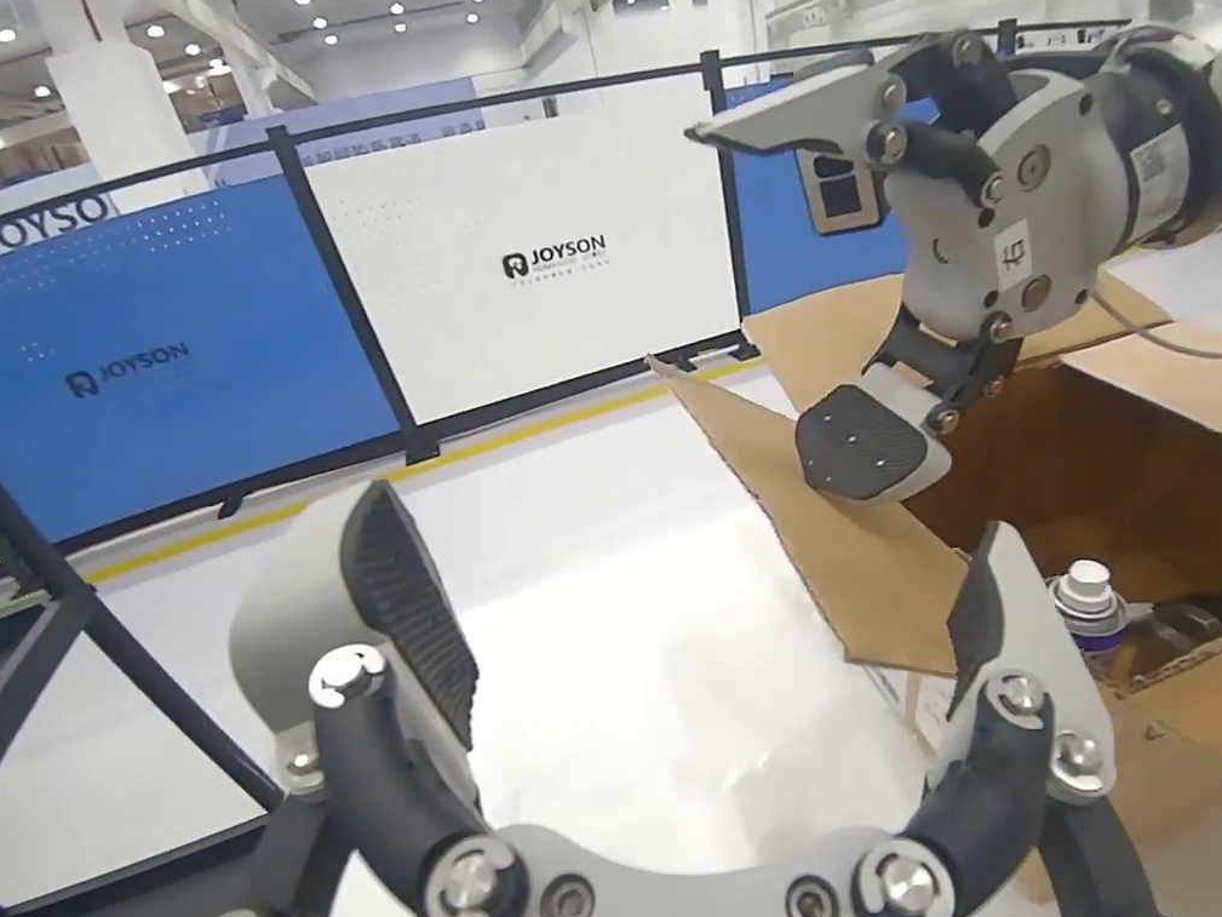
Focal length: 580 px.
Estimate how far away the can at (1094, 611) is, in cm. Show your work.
Real span ≈ 4.8 cm
Endpoints: (1071, 565), (1114, 652)
Apparent span = √((1114 - 1071)² + (652 - 565)²) = 97 px
Depth = focal length × real span / apparent span = 580 × 4.8 / 97 = 28.7 cm
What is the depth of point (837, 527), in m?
0.20
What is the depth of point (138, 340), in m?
1.83
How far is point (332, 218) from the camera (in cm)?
190.2
